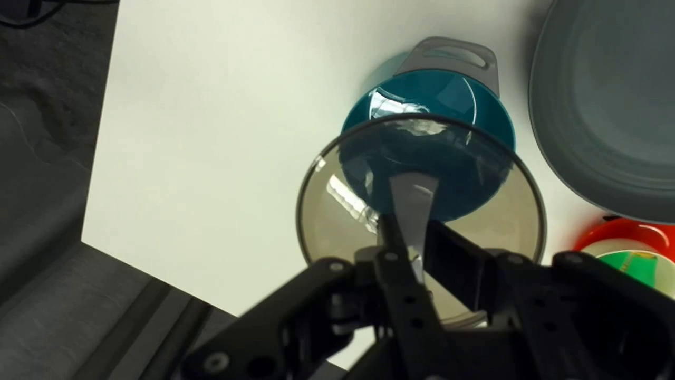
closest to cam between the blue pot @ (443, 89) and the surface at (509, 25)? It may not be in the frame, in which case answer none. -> Going with the blue pot @ (443, 89).
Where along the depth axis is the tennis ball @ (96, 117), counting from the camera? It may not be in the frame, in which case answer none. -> none
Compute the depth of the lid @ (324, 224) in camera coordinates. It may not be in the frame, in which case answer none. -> 194 millimeters, roughly.
